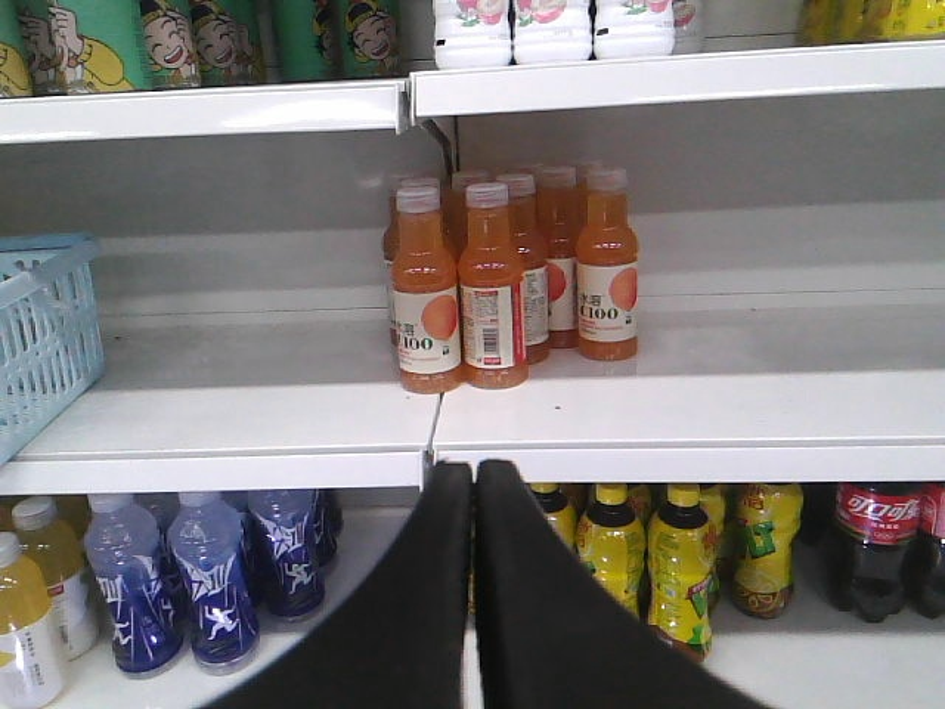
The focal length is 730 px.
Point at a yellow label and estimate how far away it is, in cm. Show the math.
Location: (681, 553)
Opposite edges: (653, 584), (709, 584)
Size in the image = 709 - 653 = 56 px
Real size ≈ 5.3 cm
Distance = focal length × real size / size in the image = 730 × 5.3 / 56 = 69.1 cm
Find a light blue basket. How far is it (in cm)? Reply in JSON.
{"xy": [50, 338], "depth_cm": 68.7}
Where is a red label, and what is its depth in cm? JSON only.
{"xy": [877, 517], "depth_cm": 75.2}
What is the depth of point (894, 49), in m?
0.47
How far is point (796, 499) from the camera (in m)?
0.76
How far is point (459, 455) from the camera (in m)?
0.61
